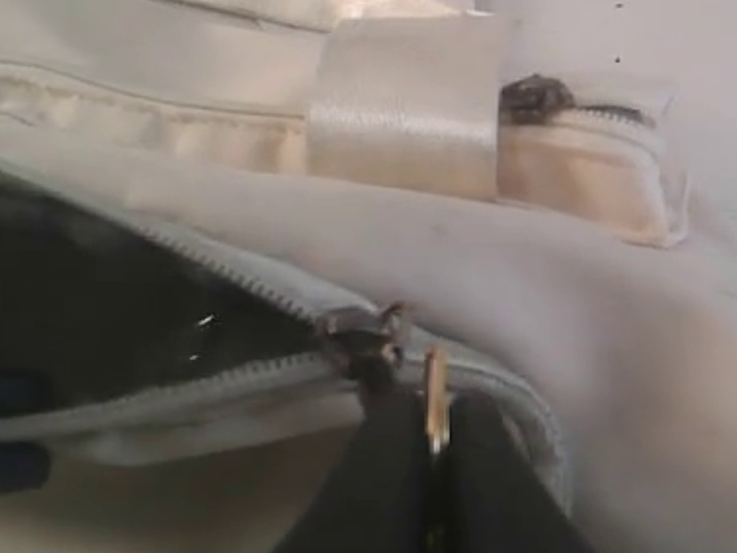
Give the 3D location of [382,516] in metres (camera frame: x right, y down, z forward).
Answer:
(0.001, 0.021, 0.088)

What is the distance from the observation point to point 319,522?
0.289 ft

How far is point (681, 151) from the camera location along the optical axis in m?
0.321

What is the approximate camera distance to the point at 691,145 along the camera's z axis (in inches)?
12.63

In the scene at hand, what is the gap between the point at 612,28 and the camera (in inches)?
13.25

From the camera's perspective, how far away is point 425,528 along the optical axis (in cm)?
10.0

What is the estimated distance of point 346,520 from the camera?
0.088 metres

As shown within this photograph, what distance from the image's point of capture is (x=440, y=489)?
102mm

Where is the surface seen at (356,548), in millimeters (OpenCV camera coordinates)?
(-1, 23, 83)

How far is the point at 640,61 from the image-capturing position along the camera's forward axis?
33.2 cm

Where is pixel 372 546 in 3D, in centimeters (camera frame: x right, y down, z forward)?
(0.0, 2.3, 8.3)

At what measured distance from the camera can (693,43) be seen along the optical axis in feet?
1.083
